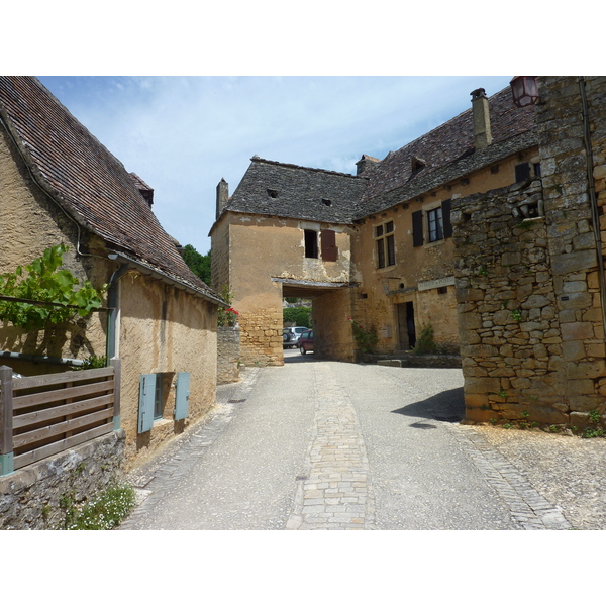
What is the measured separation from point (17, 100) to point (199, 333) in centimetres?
468

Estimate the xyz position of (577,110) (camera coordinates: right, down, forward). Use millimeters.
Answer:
(3786, -2656, 6078)

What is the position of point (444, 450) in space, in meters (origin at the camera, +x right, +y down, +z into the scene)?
(1.82, 1.89, 5.64)

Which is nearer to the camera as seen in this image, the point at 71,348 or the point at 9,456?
the point at 9,456

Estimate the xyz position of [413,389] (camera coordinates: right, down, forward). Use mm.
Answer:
(2536, 1980, 10094)

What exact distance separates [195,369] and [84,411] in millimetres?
3925

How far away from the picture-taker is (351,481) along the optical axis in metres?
4.68

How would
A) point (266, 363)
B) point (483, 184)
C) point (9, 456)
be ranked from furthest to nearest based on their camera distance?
point (266, 363)
point (483, 184)
point (9, 456)

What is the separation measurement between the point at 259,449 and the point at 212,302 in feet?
14.3

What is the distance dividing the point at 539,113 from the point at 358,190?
13440 mm

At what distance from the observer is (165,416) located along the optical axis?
7109mm

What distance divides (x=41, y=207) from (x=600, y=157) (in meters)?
6.97

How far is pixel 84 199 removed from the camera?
5.61 meters

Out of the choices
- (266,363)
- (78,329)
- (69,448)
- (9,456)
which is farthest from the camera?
(266,363)

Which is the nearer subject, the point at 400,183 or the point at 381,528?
the point at 381,528

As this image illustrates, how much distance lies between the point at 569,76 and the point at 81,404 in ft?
24.2

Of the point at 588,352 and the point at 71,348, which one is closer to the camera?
the point at 71,348

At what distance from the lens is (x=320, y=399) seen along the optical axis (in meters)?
9.36

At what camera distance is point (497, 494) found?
4246 millimetres

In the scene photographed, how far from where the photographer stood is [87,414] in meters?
4.39

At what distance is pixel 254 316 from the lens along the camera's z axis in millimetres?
16047

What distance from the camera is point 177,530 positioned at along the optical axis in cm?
377

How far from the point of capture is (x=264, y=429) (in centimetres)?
716
